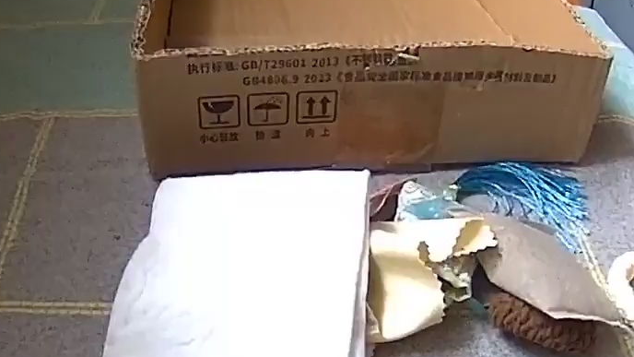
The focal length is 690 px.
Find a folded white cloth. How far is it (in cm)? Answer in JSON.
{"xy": [252, 284], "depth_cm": 28.0}
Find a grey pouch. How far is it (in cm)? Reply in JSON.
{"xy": [557, 275], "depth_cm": 26.9}
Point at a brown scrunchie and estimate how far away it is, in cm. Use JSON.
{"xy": [538, 327], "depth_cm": 26.6}
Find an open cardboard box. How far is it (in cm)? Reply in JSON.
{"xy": [372, 109], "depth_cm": 33.9}
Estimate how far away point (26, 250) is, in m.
0.334
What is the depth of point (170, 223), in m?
0.306
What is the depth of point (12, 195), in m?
0.362
